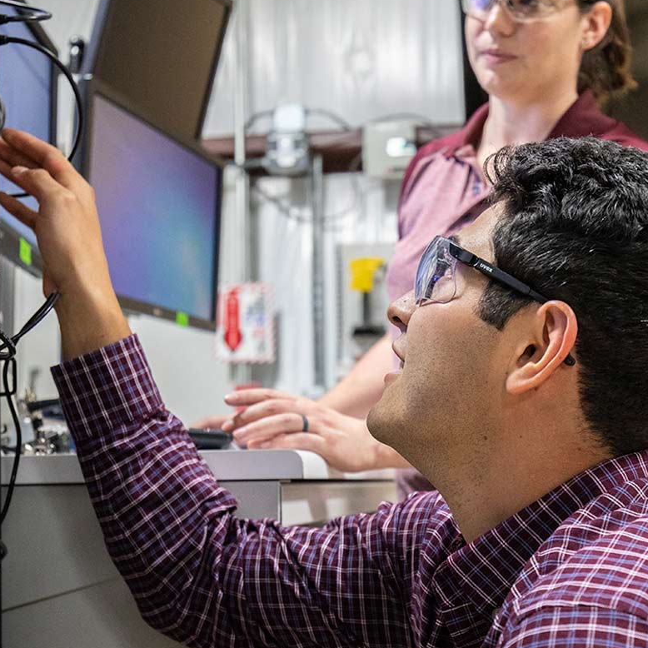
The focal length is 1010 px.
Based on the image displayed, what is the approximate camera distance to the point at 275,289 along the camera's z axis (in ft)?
11.3

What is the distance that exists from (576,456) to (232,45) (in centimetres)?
291

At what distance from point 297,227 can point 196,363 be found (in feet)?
1.88

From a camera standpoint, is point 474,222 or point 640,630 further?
point 474,222

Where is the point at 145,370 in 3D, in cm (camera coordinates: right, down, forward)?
(-20, 5, 115)

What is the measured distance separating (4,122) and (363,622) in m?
0.75

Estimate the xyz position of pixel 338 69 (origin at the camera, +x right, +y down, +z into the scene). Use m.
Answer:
(0.05, -0.87, 3.48)

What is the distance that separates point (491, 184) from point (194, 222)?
1.17 m

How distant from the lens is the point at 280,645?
1101 millimetres

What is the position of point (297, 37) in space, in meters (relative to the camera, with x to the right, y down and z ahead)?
(-0.09, -0.99, 3.49)

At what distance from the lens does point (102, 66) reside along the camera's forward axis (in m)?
2.01

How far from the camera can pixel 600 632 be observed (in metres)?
0.63

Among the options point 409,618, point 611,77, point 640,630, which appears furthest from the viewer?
point 611,77

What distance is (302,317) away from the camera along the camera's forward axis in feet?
11.2

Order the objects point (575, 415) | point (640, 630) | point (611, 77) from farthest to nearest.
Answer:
1. point (611, 77)
2. point (575, 415)
3. point (640, 630)

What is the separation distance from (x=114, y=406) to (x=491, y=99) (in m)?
1.01

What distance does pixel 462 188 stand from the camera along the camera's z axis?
179 centimetres

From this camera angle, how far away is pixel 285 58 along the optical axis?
350 cm

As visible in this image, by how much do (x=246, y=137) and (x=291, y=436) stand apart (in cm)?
217

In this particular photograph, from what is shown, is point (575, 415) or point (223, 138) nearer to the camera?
point (575, 415)

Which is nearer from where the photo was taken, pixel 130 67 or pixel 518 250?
pixel 518 250

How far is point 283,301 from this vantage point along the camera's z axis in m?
3.43

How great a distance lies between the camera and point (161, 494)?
111cm
